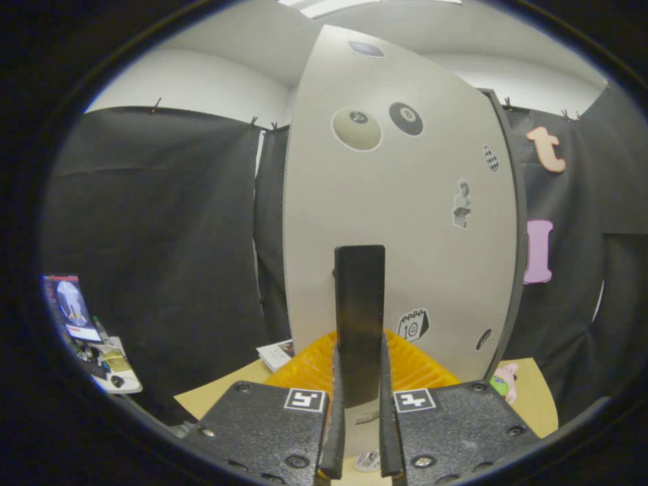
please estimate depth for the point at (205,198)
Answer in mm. The point at (205,198) sits about 1026mm away.
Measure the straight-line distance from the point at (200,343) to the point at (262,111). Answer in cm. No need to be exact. That's roughly 196cm.
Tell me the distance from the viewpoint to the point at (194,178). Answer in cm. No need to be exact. Approximately 97cm.
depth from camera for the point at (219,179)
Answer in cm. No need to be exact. I'd say 107cm.
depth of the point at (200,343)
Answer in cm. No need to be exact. It's 96cm away.
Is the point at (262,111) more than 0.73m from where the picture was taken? Yes
